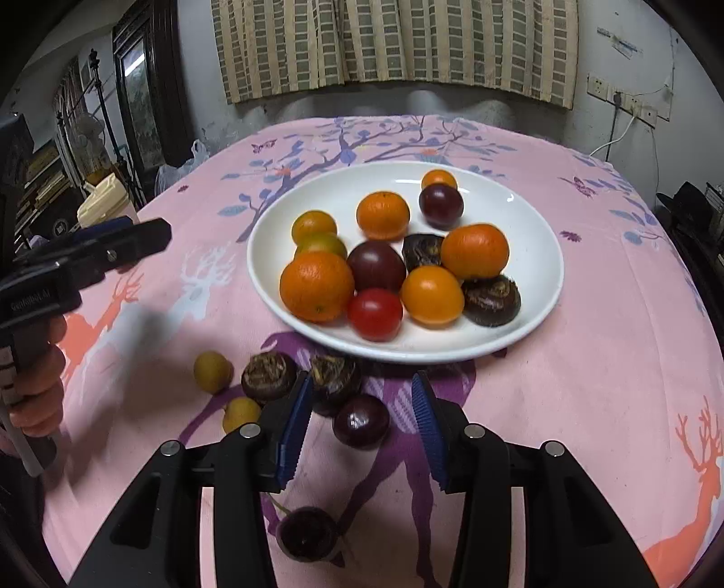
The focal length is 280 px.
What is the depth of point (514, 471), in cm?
6.4
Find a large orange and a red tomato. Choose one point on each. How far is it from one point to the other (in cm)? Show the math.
Large orange: at (317, 286), depth ≈ 14.9 cm
Red tomato: at (374, 315), depth ≈ 15.4 cm
Gap across the image ≈ 3.5 cm
Depth gap = 15.4 - 14.9 = 0.5 cm
Straight-line distance = √(gap across the image² + depth gap²) = √(3.5² + 0.5²) = 3.5 cm
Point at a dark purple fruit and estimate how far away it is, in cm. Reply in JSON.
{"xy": [361, 421], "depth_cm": 12.5}
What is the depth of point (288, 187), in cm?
33.8
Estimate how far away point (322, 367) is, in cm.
14.1
